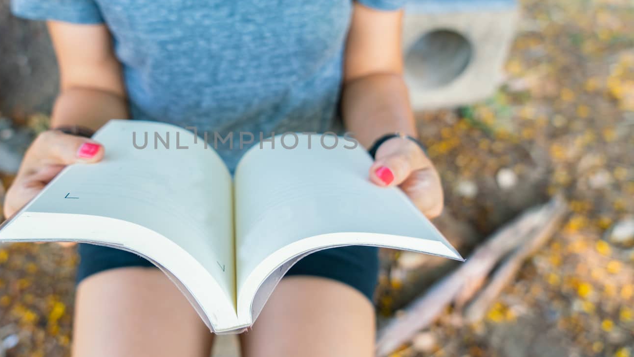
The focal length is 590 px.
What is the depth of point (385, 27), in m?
0.520
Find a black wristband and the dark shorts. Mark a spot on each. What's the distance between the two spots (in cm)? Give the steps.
Black wristband: pixel (391, 136), depth: about 43.8 cm
Dark shorts: pixel (311, 264), depth: about 46.1 cm
Offset across the image: about 11.5 cm
Depth offset = 46.1 - 43.8 = 2.3 cm
Straight-line distance = sqrt(offset across the image^2 + depth offset^2) = sqrt(11.5^2 + 2.3^2) = 11.7 cm
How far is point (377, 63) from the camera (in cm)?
53.6
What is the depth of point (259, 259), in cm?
34.3
